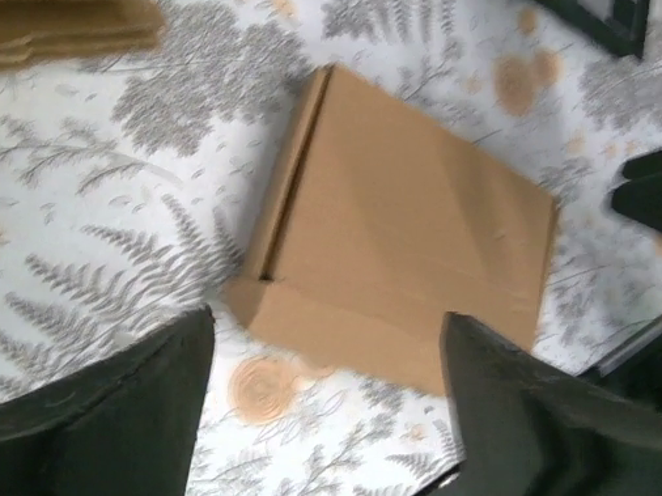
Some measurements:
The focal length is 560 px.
Query: How far does the TCP still need to travel forward to reach the level of the chessboard @ <602, 4>?
A) 241 mm
B) 161 mm
C) 361 mm
Result: C
Query: How far apart are the jaw tips and the box @ <406, 229>?
A) 187 mm
B) 365 mm
Result: A
Query: The chessboard @ <602, 4> - right of the hand or not?
A) Yes
B) No
Result: A
